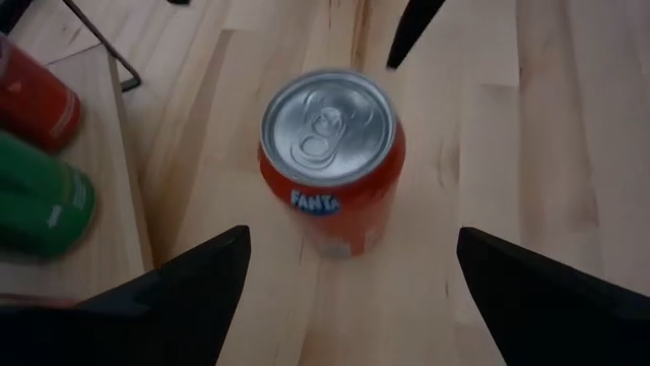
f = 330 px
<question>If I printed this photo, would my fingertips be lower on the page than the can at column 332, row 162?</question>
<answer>yes</answer>
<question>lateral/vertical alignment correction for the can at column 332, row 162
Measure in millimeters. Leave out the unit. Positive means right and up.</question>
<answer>(-8, 21)</answer>
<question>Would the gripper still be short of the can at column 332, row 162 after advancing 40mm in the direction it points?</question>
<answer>no</answer>
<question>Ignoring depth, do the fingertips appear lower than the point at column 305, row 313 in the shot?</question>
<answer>no</answer>
